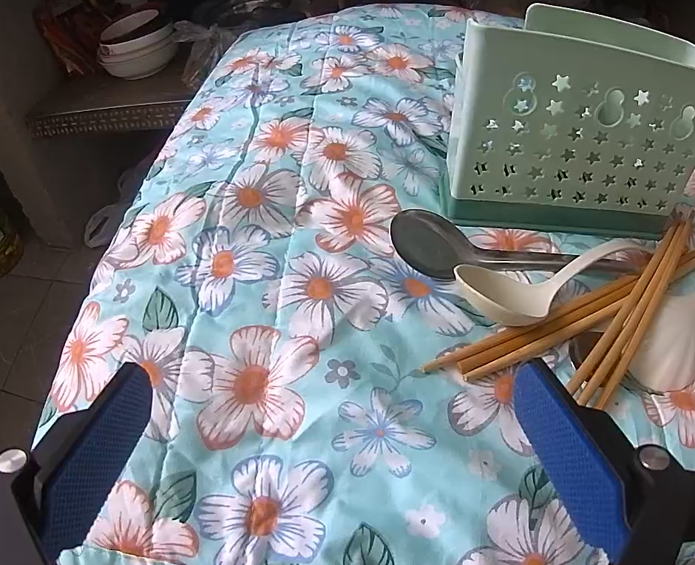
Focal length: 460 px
Prompt: Compute the depth of the point at (x=610, y=476) in camera coordinates. Answer in a sentence.
Response: It's about 0.066 m away.

Prompt: Let me know whether the point at (x=588, y=343) is farther from the camera than 0.5 m. Yes or no?
Response: no

Prompt: In this picture, how far from the camera is the point at (x=573, y=262)? Tell me briefly.
Response: 0.264 m or so.

Prompt: What's the as-the-crow-flies distance from the point at (x=595, y=134) to the point at (x=331, y=306)? Answer in a sentence.
Response: The distance is about 0.194 m.

Prompt: Give me the depth of the point at (x=331, y=306). Tell me briefly.
Response: About 0.256 m from the camera.

Prompt: Can you tell how far the point at (x=595, y=134) is from the camera? Tell me briefly.
Response: Close to 0.241 m.

